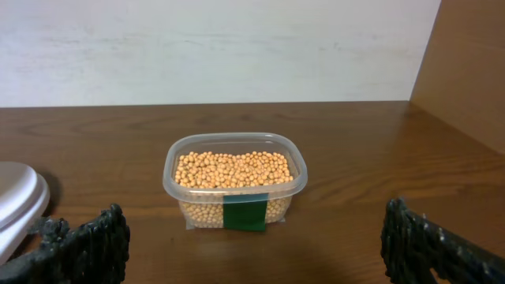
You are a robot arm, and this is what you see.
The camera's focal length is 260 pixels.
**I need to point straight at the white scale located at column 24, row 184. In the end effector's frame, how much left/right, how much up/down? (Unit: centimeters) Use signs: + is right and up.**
(-26.4, -9.8)

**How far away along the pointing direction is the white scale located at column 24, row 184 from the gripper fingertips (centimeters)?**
17.3

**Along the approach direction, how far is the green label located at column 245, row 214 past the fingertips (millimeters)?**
148

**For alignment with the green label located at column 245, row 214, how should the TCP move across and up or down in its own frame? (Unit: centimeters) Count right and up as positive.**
(-0.6, -11.7)

